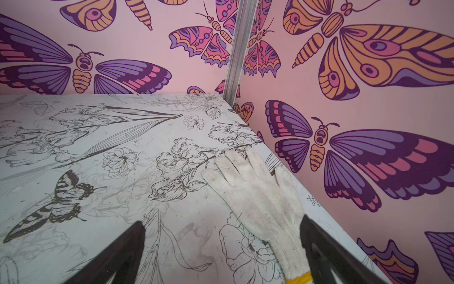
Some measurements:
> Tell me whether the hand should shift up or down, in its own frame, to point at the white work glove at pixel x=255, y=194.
down
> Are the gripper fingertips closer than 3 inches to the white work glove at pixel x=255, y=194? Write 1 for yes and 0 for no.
0
